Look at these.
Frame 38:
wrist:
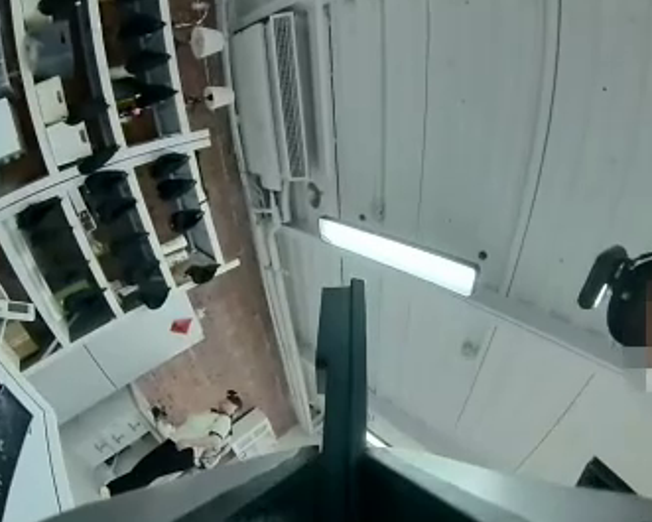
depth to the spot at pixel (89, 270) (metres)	1.74
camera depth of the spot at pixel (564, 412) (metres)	1.62
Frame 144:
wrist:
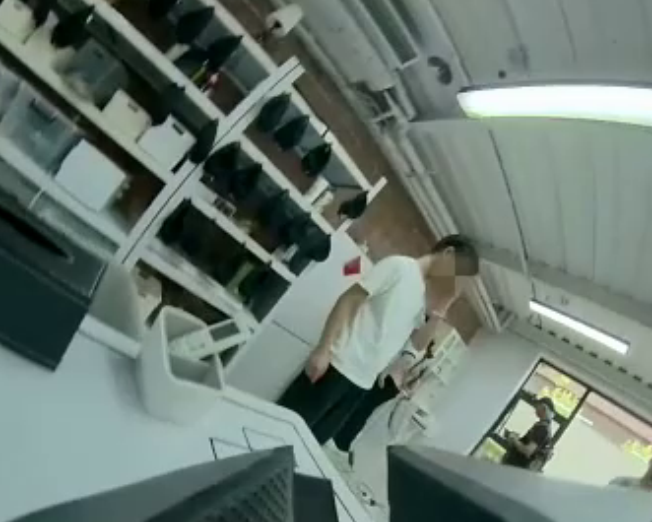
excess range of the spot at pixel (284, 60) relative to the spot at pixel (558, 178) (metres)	0.34
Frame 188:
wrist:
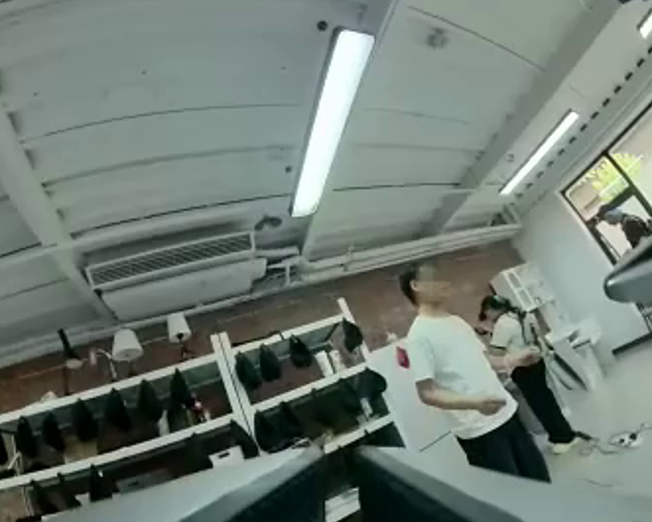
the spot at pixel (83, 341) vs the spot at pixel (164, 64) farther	spot at pixel (83, 341)
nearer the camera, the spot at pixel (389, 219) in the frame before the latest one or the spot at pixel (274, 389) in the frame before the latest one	spot at pixel (274, 389) in the frame before the latest one
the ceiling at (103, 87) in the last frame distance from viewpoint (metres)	1.27
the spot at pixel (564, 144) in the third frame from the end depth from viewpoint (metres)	1.26
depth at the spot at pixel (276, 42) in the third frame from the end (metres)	2.08
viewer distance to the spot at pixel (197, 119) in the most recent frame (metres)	1.67
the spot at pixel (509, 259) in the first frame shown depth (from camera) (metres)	1.70
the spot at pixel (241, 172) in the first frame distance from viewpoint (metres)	2.94
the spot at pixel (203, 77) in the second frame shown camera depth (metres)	1.66
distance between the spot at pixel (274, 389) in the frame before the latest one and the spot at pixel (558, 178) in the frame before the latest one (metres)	2.93
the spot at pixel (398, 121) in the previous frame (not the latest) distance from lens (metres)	2.49
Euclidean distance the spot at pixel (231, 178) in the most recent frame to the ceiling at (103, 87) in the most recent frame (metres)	1.04
